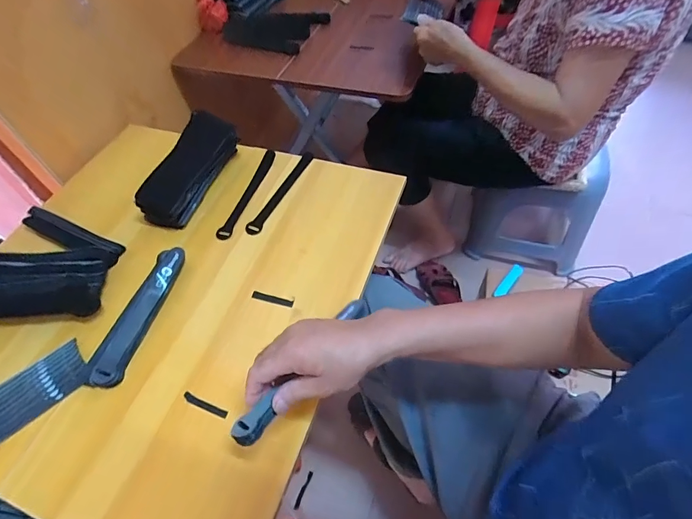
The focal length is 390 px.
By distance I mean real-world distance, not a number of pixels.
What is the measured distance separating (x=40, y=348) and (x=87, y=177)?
393 millimetres

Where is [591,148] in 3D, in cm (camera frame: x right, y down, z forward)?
(48.0, -21.7, 75.7)

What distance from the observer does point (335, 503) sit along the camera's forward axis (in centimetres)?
77.2

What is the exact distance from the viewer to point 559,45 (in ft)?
2.131

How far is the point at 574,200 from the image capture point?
0.906 meters

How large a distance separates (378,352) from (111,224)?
0.698m

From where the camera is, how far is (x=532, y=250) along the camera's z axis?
41.28 inches

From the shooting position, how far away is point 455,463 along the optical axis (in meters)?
0.478

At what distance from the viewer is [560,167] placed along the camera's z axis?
774mm

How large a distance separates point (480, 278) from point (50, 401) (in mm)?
1029

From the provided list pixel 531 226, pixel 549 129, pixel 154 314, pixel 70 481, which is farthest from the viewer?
pixel 531 226

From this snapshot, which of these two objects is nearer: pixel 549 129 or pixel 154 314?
pixel 154 314

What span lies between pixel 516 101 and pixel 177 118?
3.196ft

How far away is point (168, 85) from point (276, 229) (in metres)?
0.801

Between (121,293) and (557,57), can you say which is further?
(557,57)

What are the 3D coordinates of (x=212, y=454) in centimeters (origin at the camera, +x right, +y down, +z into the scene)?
(-14.8, 21.6, 43.0)

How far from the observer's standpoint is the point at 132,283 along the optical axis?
567 mm

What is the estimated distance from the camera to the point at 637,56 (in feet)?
1.989

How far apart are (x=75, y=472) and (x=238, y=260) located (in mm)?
309

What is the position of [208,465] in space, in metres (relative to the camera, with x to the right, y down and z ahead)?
(-0.150, 0.226, 0.424)

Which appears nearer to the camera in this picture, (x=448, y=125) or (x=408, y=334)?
(x=408, y=334)

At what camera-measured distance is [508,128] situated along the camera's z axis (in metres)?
0.769

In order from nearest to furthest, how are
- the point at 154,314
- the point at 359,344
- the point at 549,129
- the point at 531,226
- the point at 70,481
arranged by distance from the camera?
the point at 359,344
the point at 70,481
the point at 154,314
the point at 549,129
the point at 531,226
